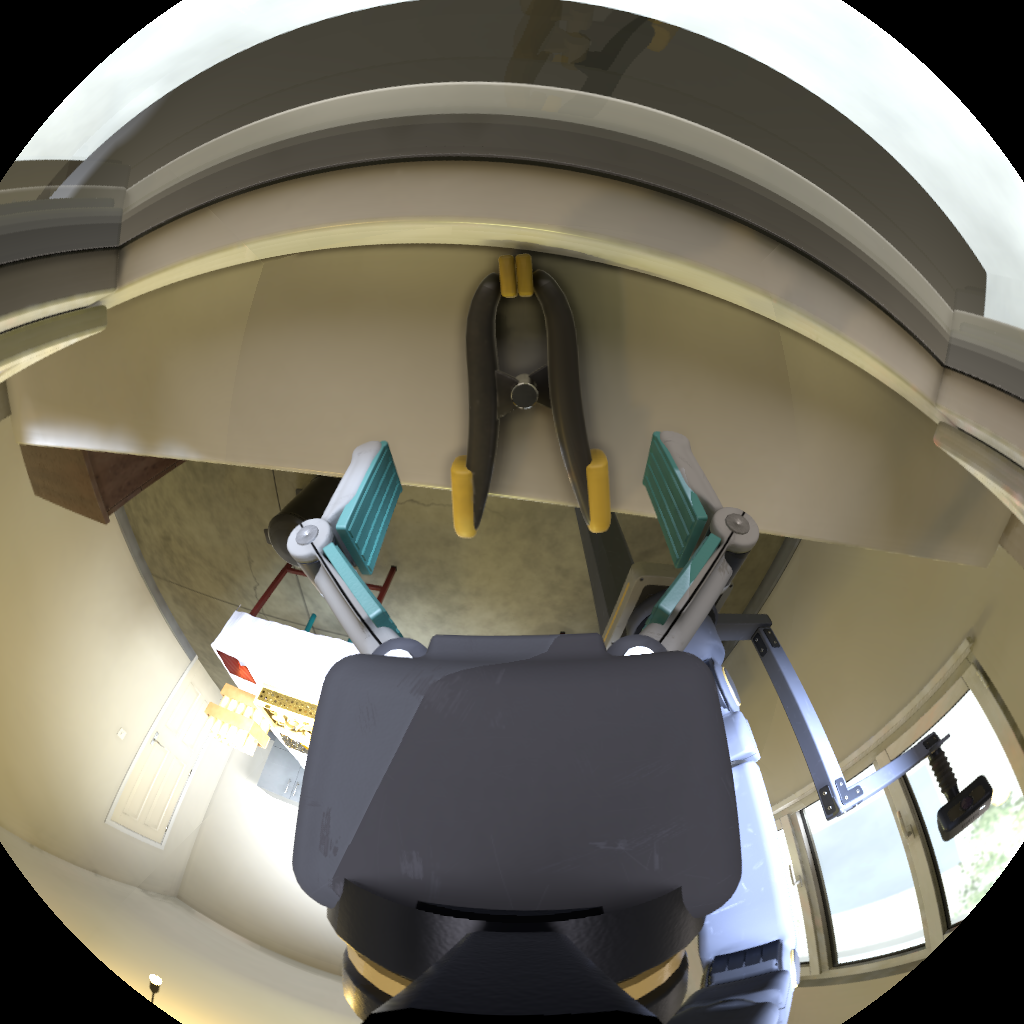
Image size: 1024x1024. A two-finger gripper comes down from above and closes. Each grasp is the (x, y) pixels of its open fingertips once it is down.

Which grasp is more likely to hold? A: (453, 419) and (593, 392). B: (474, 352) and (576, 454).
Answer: A

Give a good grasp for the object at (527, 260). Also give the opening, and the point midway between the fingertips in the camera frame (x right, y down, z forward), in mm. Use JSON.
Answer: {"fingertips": [[450, 407], [602, 398]], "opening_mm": 82, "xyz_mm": [7, -58, 188]}

